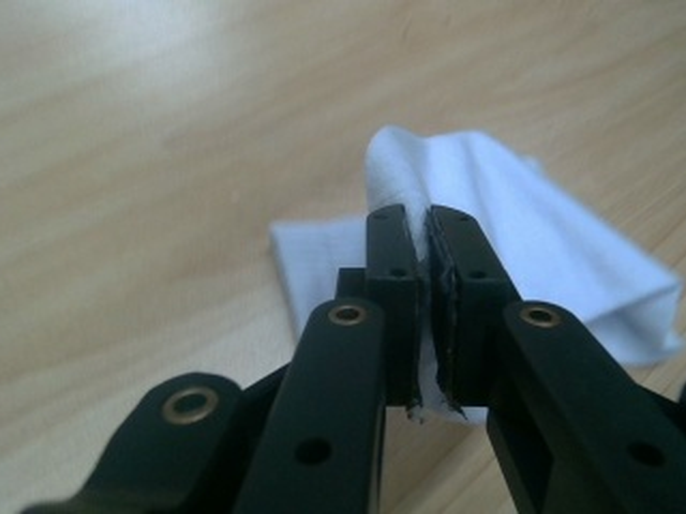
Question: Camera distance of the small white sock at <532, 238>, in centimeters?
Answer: 17.3 cm

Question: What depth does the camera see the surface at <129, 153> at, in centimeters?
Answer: 19.2 cm

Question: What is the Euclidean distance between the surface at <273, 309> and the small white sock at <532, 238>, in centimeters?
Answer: 10.1 cm

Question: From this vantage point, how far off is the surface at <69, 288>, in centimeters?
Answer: 16.8 cm

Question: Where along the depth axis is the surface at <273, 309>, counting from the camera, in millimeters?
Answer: 168 mm

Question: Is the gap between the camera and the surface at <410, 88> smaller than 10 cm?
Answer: No

